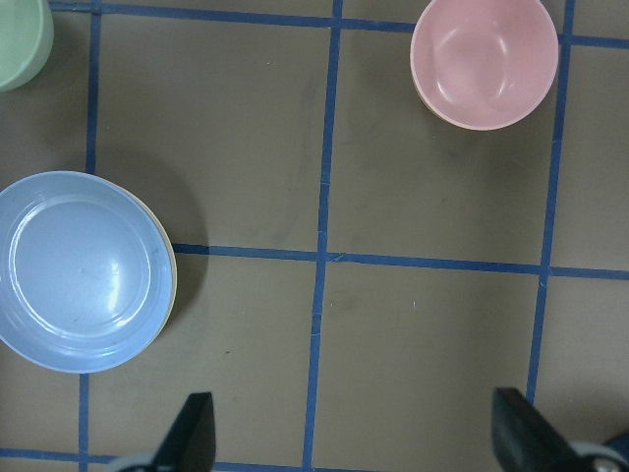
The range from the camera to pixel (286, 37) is 46.7cm.
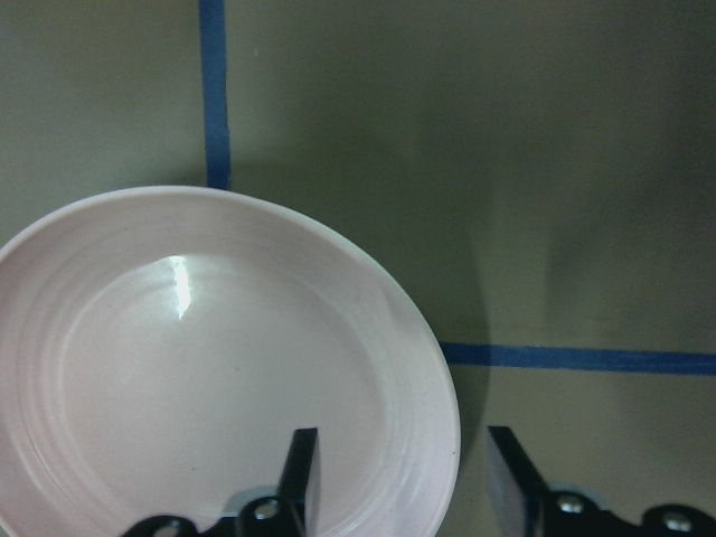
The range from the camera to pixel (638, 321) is 23.3cm.
